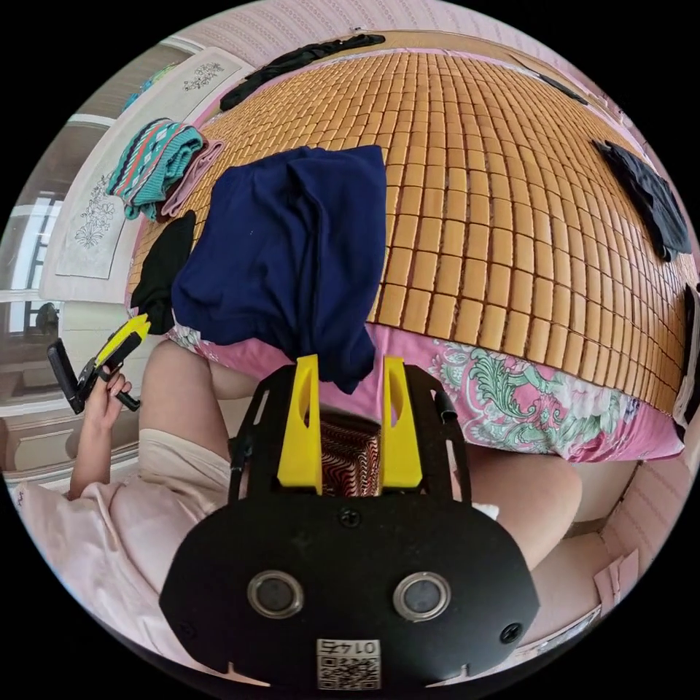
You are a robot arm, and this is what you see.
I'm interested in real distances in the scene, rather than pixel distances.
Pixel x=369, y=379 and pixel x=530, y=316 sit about 17 cm from each other.
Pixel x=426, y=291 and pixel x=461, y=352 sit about 6 cm from each other.
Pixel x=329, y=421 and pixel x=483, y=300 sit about 53 cm from each other.
